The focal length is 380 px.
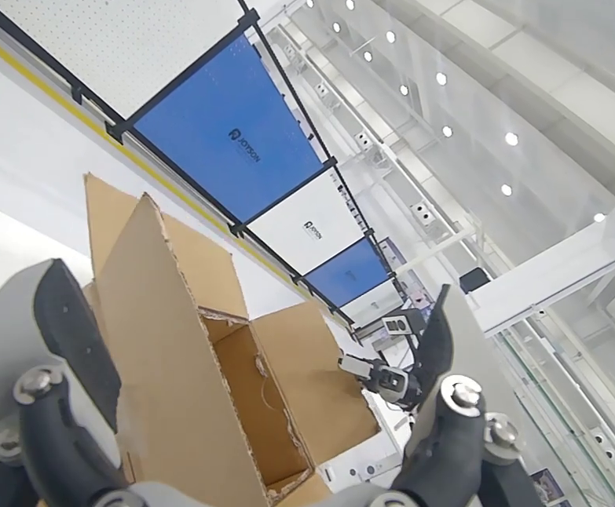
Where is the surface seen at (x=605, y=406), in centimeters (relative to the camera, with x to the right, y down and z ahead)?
(470.6, 242.2, 611.4)

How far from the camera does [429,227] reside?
7.10 metres

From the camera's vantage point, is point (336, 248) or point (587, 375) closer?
point (336, 248)

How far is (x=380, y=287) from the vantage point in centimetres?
556.4

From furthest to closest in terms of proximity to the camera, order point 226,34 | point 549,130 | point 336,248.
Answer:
1. point 549,130
2. point 336,248
3. point 226,34

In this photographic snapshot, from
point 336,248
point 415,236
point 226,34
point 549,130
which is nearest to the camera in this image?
point 226,34

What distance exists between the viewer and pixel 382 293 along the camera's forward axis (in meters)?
5.73

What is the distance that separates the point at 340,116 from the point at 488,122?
2.49m

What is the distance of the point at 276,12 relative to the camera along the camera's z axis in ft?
22.09

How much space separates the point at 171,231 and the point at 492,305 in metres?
5.56

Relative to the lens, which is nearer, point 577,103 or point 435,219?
point 577,103

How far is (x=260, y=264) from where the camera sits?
12.541ft

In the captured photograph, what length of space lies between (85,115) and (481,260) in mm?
6467

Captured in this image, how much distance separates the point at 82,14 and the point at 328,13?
7030 mm

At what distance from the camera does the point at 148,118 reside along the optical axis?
2.46m

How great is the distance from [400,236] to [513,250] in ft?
5.89

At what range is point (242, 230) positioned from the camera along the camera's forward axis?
3.66 metres

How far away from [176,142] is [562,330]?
689.9 centimetres

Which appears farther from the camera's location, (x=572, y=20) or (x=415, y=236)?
(x=415, y=236)

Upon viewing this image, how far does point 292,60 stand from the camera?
730.1cm

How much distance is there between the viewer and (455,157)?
291.44 inches

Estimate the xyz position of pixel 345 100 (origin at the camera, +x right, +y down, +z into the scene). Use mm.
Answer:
(724, -2924, 7406)

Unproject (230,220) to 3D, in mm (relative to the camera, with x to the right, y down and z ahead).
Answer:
(-722, -312, 3537)
